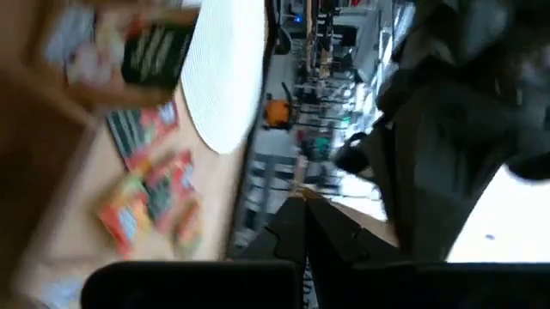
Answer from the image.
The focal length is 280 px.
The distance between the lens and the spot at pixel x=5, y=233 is 112 millimeters.
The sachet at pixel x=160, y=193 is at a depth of 261 millimeters.
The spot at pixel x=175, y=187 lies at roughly 283 millimeters from the camera.
